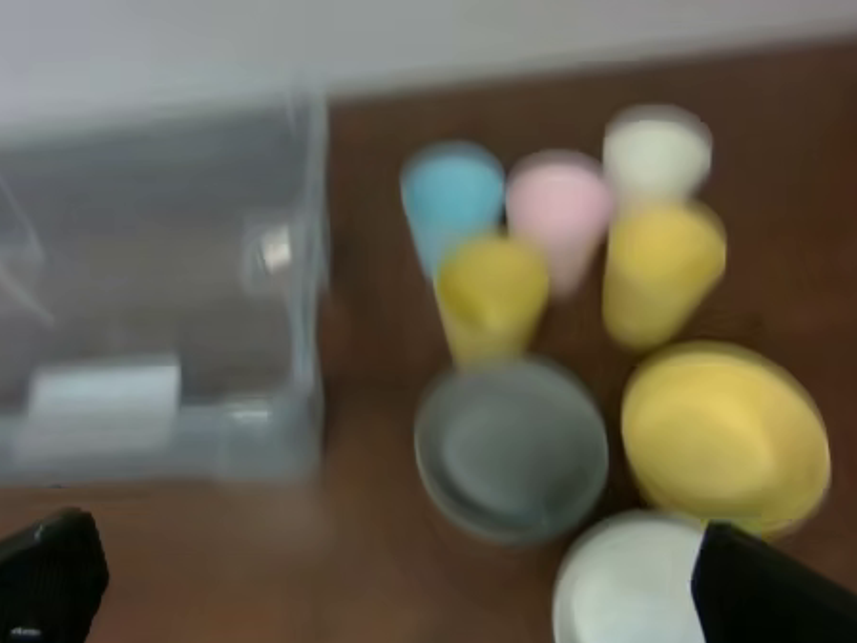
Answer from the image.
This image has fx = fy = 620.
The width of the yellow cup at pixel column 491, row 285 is 75 millimetres.
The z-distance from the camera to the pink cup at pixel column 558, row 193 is 470 millimetres.
